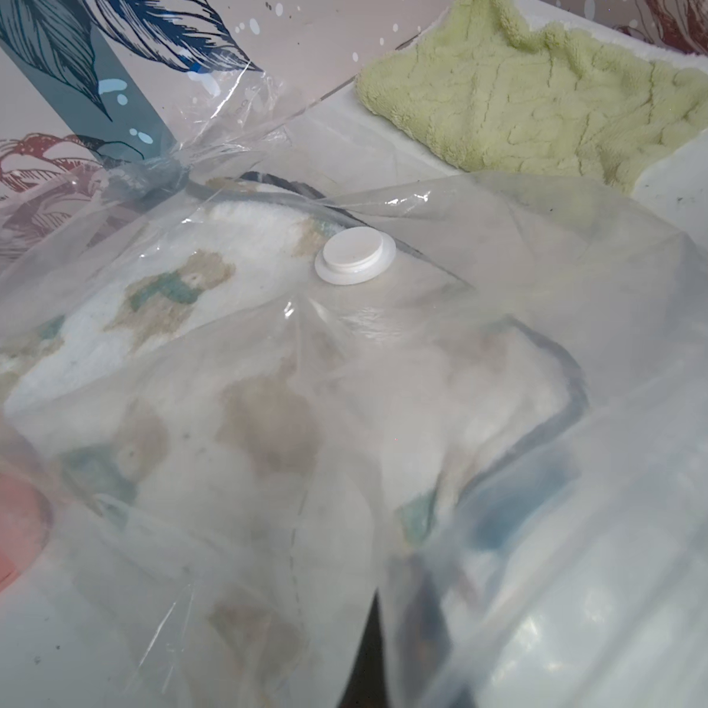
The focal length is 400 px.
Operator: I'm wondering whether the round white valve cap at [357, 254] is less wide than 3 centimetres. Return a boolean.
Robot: false
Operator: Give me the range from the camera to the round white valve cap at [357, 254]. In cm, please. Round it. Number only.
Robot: 24
